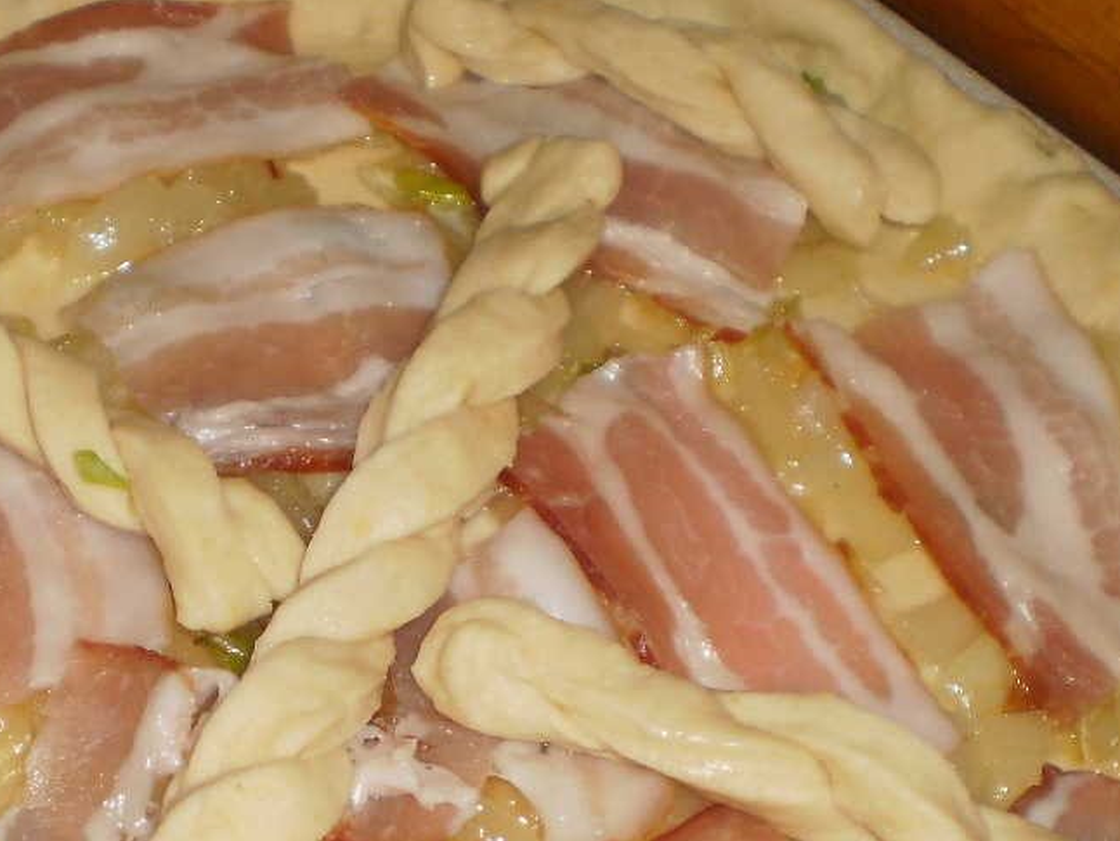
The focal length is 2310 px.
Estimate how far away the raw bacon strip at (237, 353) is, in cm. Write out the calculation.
Edge pixels: (70, 312), (433, 312)
Actual span ≈ 5.5 cm
Apparent span = 433 - 70 = 363 px
Distance = focal length * actual span / apparent span = 2310 * 5.5 / 363 = 35.0 cm
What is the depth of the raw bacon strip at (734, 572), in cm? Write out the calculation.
Edge pixels: (668, 352), (951, 750)
Actual span ≈ 7.1 cm
Apparent span = sqrt((951 - 668)^2 + (750 - 352)^2) = 488 px
Distance = focal length * actual span / apparent span = 2310 * 7.1 / 488 = 33.6 cm
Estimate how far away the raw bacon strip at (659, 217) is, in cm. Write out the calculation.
Edge pixels: (348, 86), (772, 300)
Actual span ≈ 7.4 cm
Apparent span = sqrt((772 - 348)^2 + (300 - 86)^2) = 475 px
Distance = focal length * actual span / apparent span = 2310 * 7.4 / 475 = 36.0 cm
